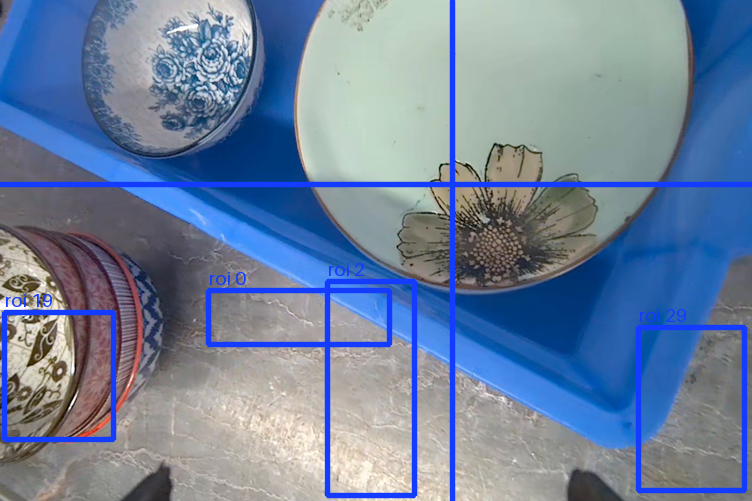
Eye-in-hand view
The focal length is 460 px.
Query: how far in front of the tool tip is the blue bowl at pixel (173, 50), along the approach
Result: around 10.6 inches
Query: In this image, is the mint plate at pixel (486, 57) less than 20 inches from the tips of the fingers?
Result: yes
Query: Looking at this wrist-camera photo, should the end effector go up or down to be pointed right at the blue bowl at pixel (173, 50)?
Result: up
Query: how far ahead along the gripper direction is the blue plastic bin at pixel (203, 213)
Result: around 5.2 inches
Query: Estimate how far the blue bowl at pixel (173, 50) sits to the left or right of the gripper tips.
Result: 5.1 inches to the left
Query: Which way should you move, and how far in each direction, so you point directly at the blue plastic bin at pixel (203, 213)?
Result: 2.9 inches to the left, then 0.1 inches up
